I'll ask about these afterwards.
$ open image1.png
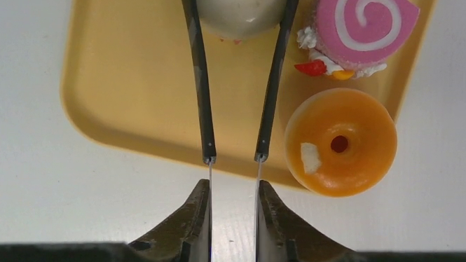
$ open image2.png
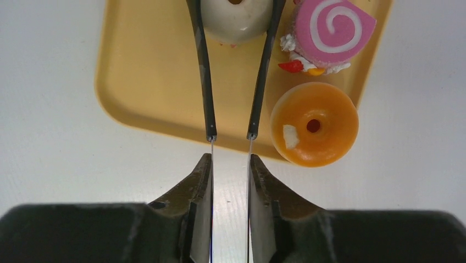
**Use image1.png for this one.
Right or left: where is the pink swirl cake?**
Right

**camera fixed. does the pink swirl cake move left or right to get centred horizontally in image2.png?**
Left

